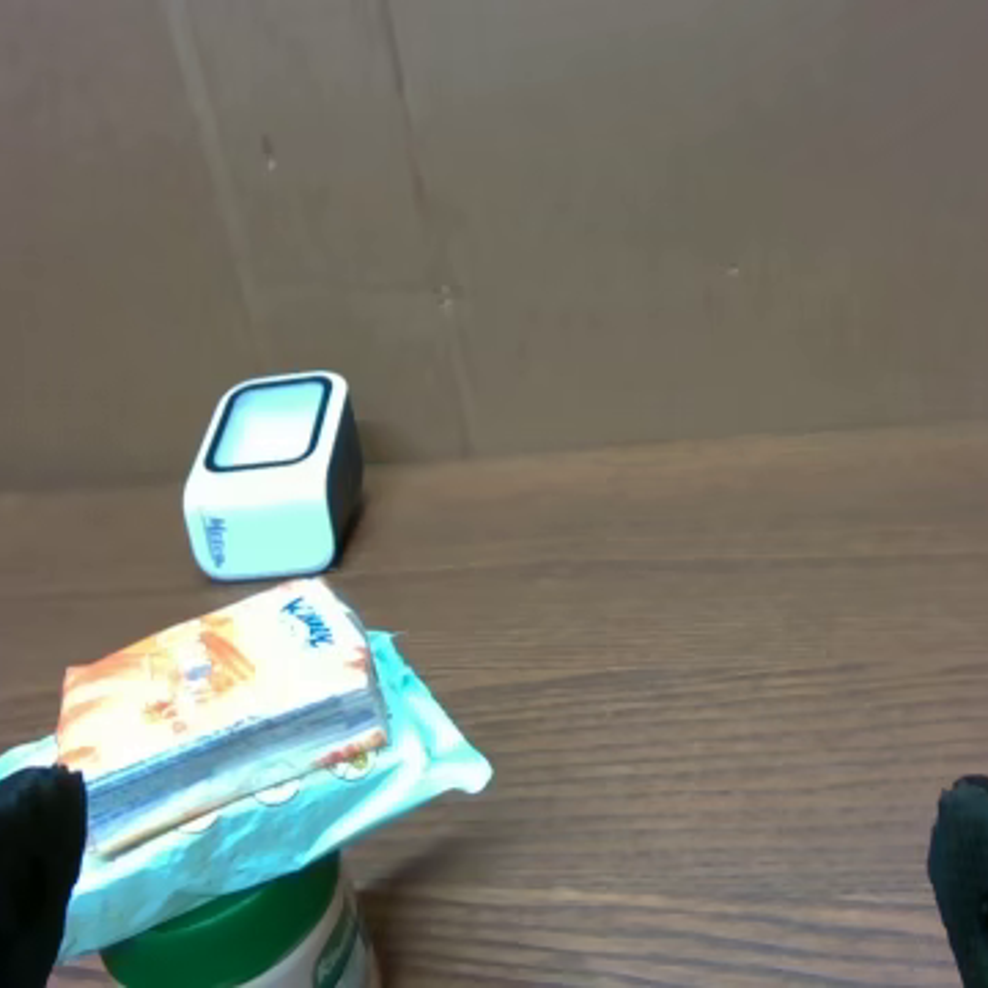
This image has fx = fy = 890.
to bring the white barcode scanner to the packet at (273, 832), closer to camera or farther from camera?
=> closer
Would you say the green-lidded jar is closer to the viewer than the white barcode scanner, or farther from the viewer?
=> closer
which way does the white barcode scanner move in the image to get to the green-lidded jar, up or down?
=> down
On which side of the packet do the gripper's jaws appear in the photo, left or right?
=> right
Are the gripper's fingertips right or left of the white barcode scanner from this viewpoint?
=> right
How should the gripper move sideways to get away from the green-lidded jar: to the left or to the right?
=> right
